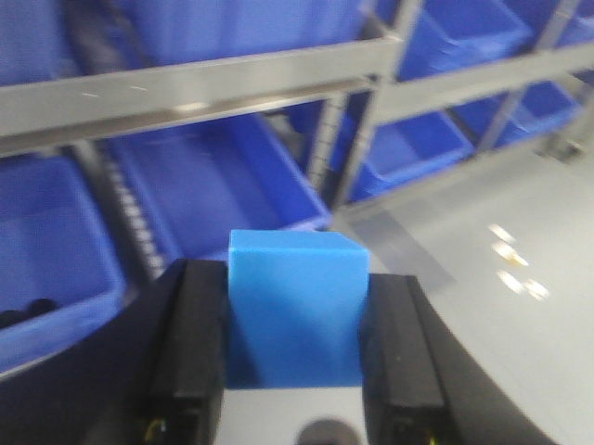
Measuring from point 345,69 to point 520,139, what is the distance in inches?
44.08

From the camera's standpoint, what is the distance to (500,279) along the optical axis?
4.554 ft

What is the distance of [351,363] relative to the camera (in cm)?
11.4

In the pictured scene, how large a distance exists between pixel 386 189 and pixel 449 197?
1.350ft

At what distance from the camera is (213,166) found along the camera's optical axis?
1185mm

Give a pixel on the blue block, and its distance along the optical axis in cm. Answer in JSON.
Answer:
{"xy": [297, 316], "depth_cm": 10.9}

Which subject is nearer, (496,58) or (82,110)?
(82,110)

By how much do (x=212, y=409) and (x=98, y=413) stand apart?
23 millimetres

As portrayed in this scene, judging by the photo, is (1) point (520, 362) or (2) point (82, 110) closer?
(2) point (82, 110)

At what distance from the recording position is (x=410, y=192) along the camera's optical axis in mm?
1583

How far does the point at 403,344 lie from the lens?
0.087m

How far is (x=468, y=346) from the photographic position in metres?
1.234

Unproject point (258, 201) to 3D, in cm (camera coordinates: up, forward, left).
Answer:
(0.2, 114.8, 6.7)

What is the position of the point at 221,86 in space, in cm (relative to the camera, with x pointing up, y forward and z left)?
(16.3, 64.7, 9.0)

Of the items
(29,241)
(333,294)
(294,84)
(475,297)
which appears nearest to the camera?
(333,294)

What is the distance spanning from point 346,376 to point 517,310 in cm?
139.2

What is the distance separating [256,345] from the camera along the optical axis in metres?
0.112

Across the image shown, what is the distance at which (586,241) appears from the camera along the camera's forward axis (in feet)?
5.180
